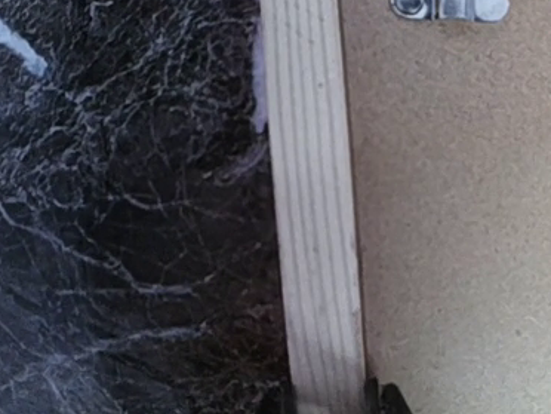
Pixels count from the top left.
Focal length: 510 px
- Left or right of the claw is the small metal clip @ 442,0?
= right
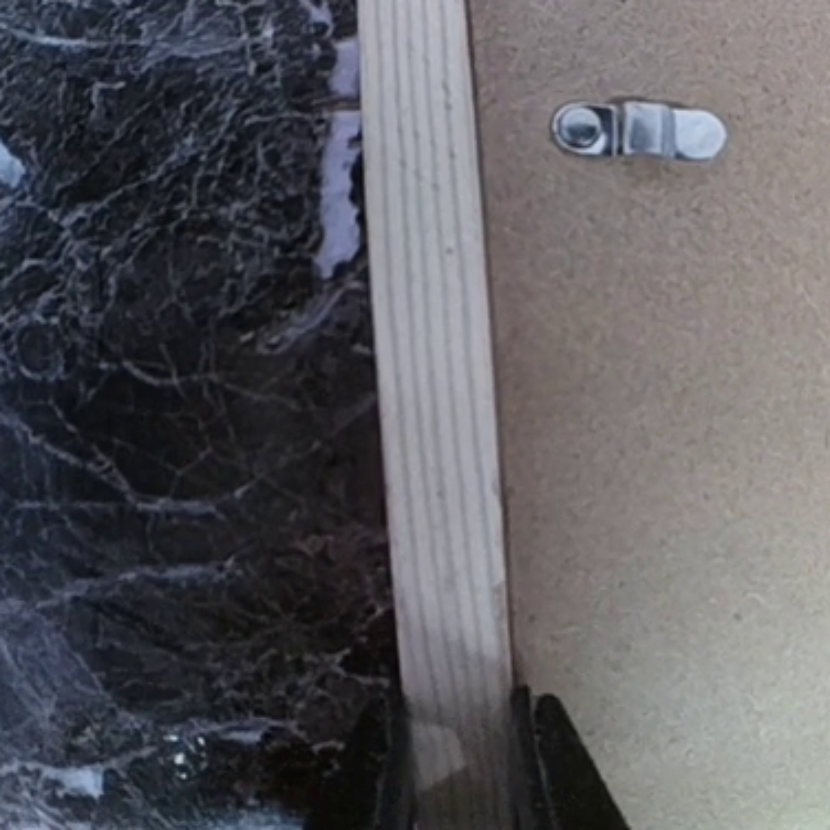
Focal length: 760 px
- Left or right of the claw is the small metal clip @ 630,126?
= right
